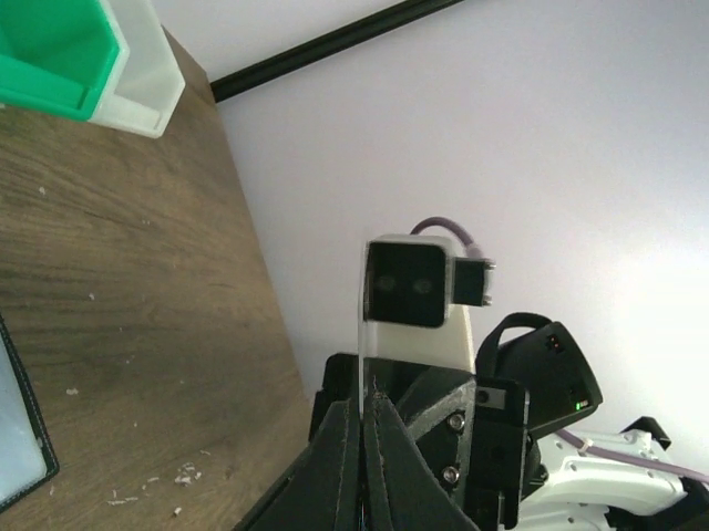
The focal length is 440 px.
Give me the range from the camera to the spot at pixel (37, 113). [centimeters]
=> 34.2 centimeters
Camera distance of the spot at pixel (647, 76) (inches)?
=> 30.4 inches
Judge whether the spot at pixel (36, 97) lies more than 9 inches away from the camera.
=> yes
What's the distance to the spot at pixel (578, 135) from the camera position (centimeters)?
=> 77.6 centimeters
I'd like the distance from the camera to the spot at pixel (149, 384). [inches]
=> 14.1 inches
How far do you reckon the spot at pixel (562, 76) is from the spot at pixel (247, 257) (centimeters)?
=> 65.4 centimeters
